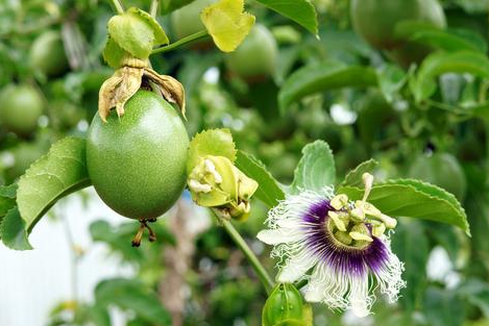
Question: Give me the direct distance from the dried sepal on fruit seen at <133, 83> to the point at <286, 320>. Answer in a sentence.
Answer: Going straight from the dried sepal on fruit seen at <133, 83> to the point at <286, 320> covers 13.3 centimetres.

Question: Can you measure the green leaf seen at <414, 201> to the young green fruit on vine seen at <139, 157>? Answer in a sentence.
Answer: Measured point to point, the green leaf seen at <414, 201> and the young green fruit on vine seen at <139, 157> are 13.8 centimetres apart.

Question: Checking: how far is the passion flower seen at <335, 249> from the green stem seen at <246, 252>? Answer in a sentence.
Answer: The distance separating the passion flower seen at <335, 249> and the green stem seen at <246, 252> is roughly 4.6 centimetres.

Question: What distance separates the young green fruit on vine seen at <139, 157> from the camera? Answer in a sentence.
Answer: The picture puts the young green fruit on vine seen at <139, 157> at a depth of 55.8 centimetres.

Question: Estimate depth: the dried sepal on fruit seen at <133, 83>. Answer in a sentence.
Answer: The camera depth at the dried sepal on fruit seen at <133, 83> is 55.8 centimetres.

Question: 30 centimetres — is the green leaf seen at <414, 201> closer than that to the camera?
Answer: no

Question: For this image, determine the depth of the passion flower seen at <335, 249>. Answer in a sentence.
Answer: The range from the camera to the passion flower seen at <335, 249> is 58.3 centimetres.

Question: What's the distance to the green stem seen at <246, 252> from the camera position? Answer in a sentence.
Answer: From the look of it, the green stem seen at <246, 252> is 59.4 centimetres from the camera.

